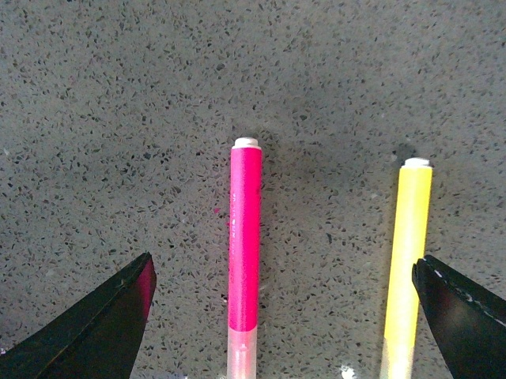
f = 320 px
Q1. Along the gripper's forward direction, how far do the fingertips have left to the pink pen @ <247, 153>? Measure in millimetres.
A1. 65 mm.

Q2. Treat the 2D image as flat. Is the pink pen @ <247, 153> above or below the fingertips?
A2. Above.

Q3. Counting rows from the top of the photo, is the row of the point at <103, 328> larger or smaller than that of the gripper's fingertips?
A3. Larger.

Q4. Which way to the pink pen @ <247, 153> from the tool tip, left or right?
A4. Left.

